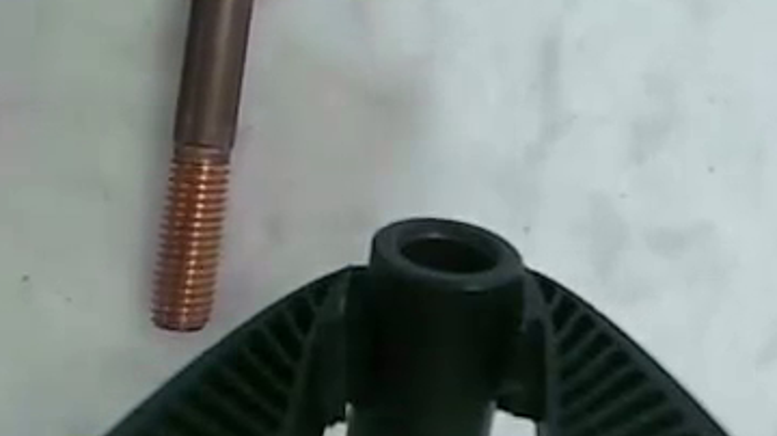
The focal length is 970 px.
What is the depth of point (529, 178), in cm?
15.8
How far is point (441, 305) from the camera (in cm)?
11.4
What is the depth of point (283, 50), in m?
0.16
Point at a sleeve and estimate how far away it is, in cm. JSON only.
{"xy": [430, 400], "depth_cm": 11.9}
